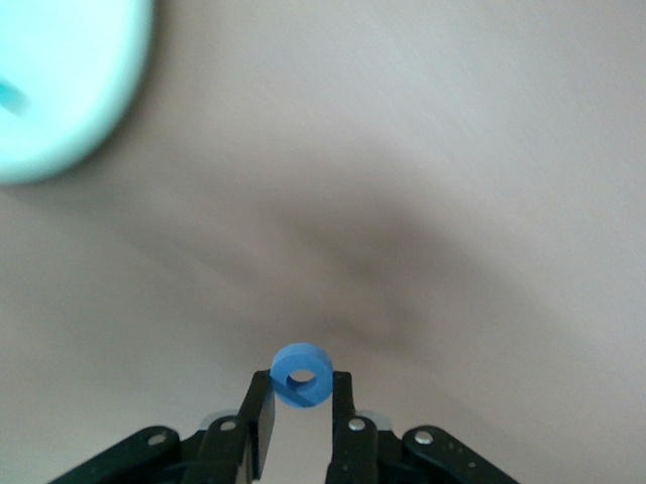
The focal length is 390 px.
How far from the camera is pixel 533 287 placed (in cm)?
20.8

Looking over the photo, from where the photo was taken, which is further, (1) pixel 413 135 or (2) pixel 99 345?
(2) pixel 99 345

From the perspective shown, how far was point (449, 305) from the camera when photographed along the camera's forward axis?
0.713 ft

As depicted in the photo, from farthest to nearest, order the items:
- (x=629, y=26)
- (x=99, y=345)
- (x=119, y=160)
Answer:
1. (x=99, y=345)
2. (x=119, y=160)
3. (x=629, y=26)

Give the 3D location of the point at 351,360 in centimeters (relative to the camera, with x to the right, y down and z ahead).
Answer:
(1.5, 6.9, 23.6)

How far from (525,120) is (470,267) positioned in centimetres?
7.8

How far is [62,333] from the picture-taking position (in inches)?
10.31

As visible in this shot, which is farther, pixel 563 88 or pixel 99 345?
pixel 99 345

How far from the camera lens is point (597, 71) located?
0.579 feet

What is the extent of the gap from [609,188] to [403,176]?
0.326ft

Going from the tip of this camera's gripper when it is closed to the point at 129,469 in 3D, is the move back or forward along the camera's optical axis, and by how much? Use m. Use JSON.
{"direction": "back", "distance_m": 0.068}

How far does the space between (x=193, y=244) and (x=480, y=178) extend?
16.3cm

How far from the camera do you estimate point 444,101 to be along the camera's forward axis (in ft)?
0.62

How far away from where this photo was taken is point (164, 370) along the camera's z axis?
25.8 centimetres

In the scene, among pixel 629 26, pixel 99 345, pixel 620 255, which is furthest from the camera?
pixel 99 345

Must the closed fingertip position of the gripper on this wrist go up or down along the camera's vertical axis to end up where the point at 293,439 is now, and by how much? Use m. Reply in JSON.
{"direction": "down", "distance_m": 0.066}

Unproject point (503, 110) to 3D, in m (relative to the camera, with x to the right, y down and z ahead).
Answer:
(0.085, -0.065, 0.186)

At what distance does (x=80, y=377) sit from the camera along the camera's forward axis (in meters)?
0.27

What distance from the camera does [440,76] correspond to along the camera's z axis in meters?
0.19

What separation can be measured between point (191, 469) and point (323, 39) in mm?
184

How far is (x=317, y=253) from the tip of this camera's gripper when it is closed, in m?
0.08

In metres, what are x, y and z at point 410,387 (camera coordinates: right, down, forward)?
(0.051, 0.085, 0.235)

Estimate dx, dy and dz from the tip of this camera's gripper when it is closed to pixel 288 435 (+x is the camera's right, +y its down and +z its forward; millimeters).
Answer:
(-15, 63, 94)

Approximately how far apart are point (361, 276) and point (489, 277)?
0.224 feet

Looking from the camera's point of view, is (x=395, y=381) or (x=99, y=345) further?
(x=99, y=345)

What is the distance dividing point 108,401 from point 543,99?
12.77 inches

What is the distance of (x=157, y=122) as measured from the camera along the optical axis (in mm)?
211
